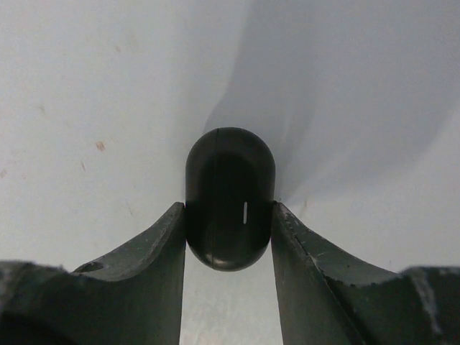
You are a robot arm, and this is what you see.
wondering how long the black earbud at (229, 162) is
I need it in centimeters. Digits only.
6.2
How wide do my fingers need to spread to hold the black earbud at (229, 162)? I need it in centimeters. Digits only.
3.7
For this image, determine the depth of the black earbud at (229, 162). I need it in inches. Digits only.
4.9
